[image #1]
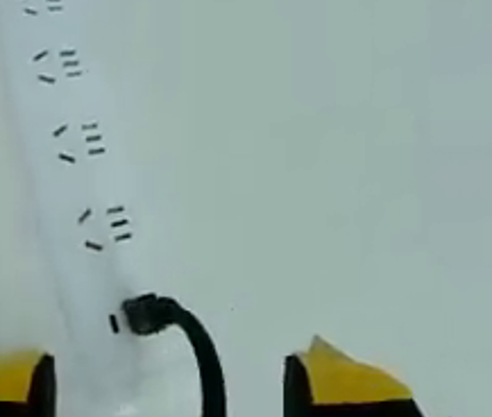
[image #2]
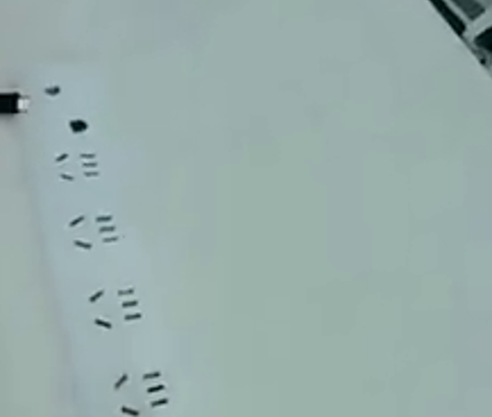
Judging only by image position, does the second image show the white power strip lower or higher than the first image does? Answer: lower
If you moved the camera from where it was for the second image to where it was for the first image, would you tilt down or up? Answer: down
